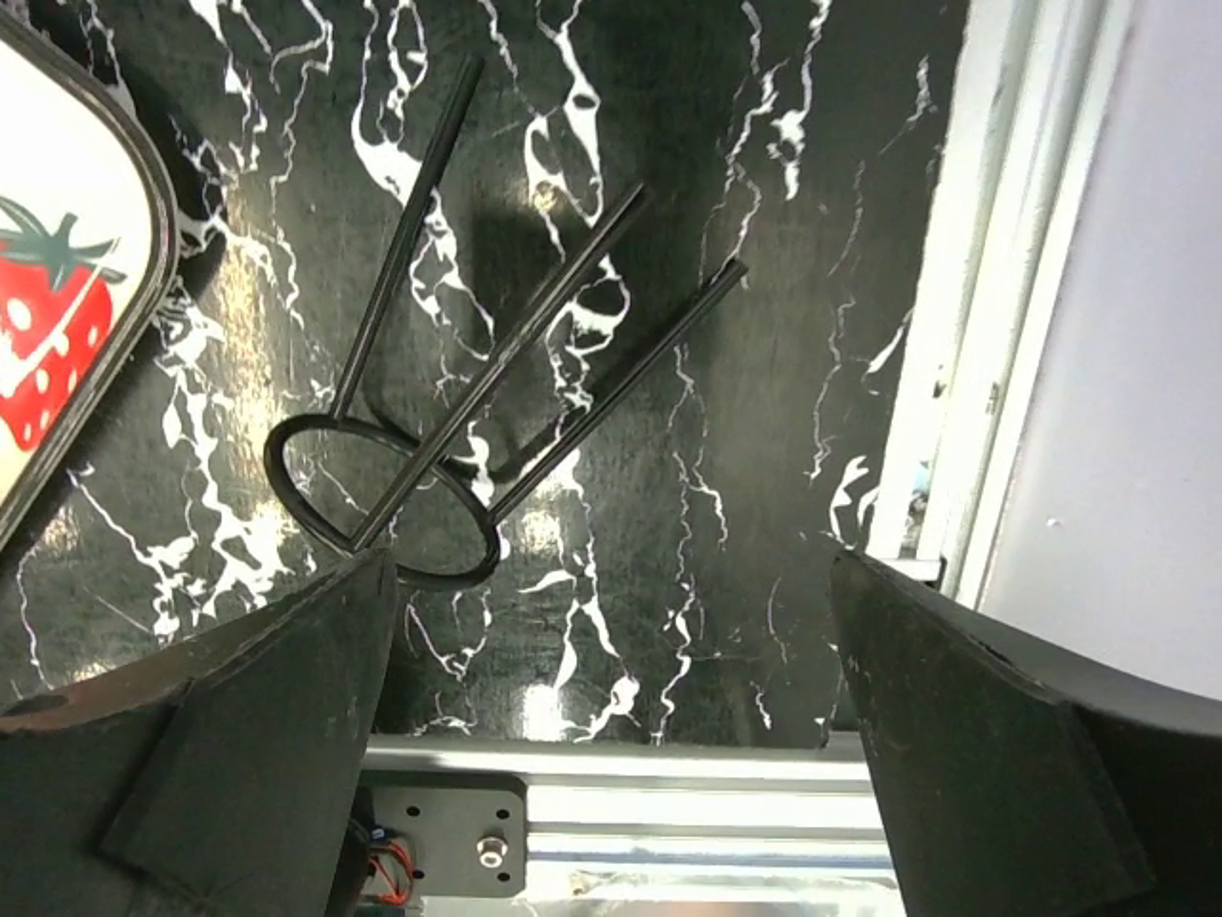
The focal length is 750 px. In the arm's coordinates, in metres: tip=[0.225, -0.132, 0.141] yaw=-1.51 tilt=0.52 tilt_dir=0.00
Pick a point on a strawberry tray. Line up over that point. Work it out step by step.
Strawberry tray: at (86, 199)
Going straight down, the gripper lands at: (600, 396)
Offset right in the picture ≈ -0.165 m
Offset up in the picture ≈ 0.070 m
Picture right, in the arm's axes = (cos(yaw), sin(yaw)) = (cos(-1.51), sin(-1.51)) = (0.061, -0.998)
Picture up, in the arm's axes = (-sin(yaw), cos(yaw)) = (0.998, 0.061)
Move = offset right * picture right + offset up * picture up = -0.165 * (0.061, -0.998) + 0.070 * (0.998, 0.061) = (0.060, 0.169) m
New position = tip + move = (0.225, -0.132) + (0.060, 0.169) = (0.285, 0.037) m
Length of the move = sqrt(0.060^2 + 0.169^2) = 0.179 m
Lined up before the move (within 0.02 m)? 0.179 >= 0.02, so no
